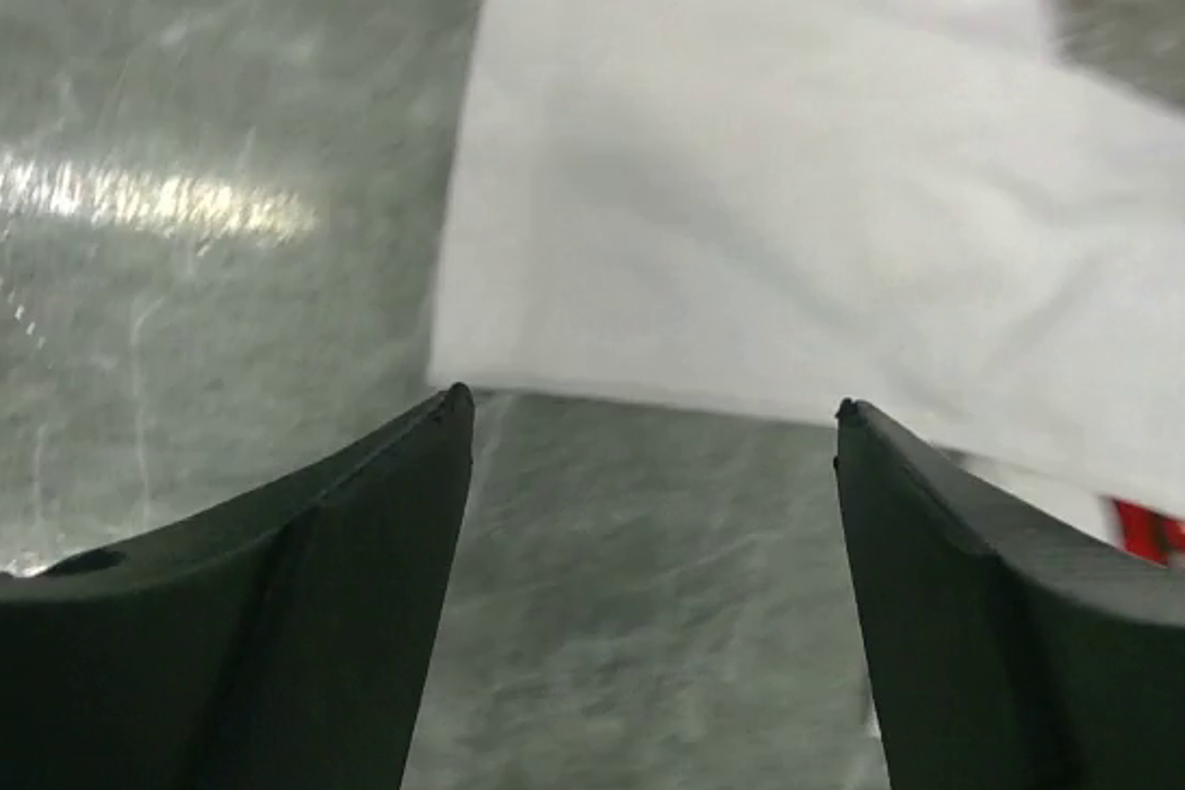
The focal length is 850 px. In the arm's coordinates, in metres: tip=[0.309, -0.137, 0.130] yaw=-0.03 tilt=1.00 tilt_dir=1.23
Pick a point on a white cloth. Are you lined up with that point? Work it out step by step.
White cloth: at (741, 194)
Going straight down, the gripper lands at: (503, 387)
Gap right in the image ~ 0.079 m
Gap up in the image ~ 0.065 m
Image right, in the arm's axes = (cos(yaw), sin(yaw)) = (cos(-0.03), sin(-0.03)) = (1.000, -0.030)
Image up, in the arm's axes = (-sin(yaw), cos(yaw)) = (0.030, 1.000)
Move = gap right * image right + gap up * image up = 0.079 * (1.000, -0.030) + 0.065 * (0.030, 1.000) = (0.081, 0.063) m
New position = tip + move = (0.309, -0.137) + (0.081, 0.063) = (0.390, -0.074) m
Distance to move = sqrt(0.081**2 + 0.063**2) = 0.103 m
Lined up (within 0.02 m)? 0.103 >= 0.02, so no
